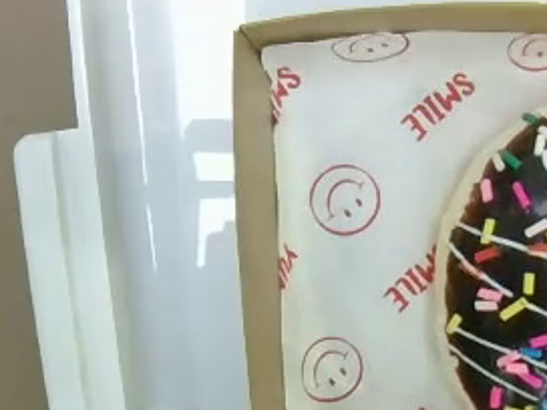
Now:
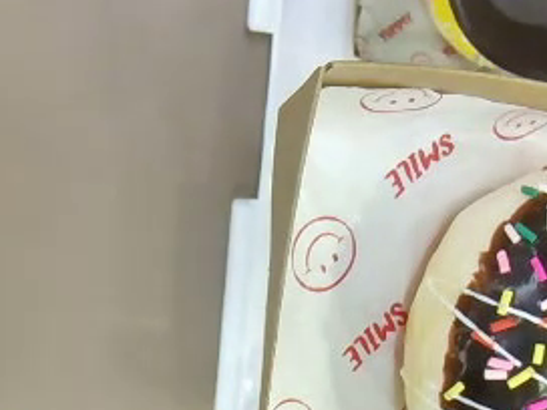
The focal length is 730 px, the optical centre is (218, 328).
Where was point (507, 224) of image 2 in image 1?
moved
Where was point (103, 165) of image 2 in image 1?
out of view
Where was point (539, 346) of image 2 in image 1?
moved
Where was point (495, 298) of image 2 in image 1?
moved
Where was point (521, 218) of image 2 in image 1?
moved
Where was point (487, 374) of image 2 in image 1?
moved
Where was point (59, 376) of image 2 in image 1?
out of view
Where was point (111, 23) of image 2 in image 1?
out of view
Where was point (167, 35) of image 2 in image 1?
out of view
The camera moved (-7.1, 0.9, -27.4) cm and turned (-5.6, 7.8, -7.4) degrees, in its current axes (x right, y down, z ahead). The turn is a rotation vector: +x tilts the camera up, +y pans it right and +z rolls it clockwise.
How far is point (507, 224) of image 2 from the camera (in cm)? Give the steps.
Match in image 1: it moved, so can't triangulate
Estimated depth ~ 15.9 cm
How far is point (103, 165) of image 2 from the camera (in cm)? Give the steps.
Match in image 1: out of view, so can't triangulate
Estimated depth ~ 44.2 cm
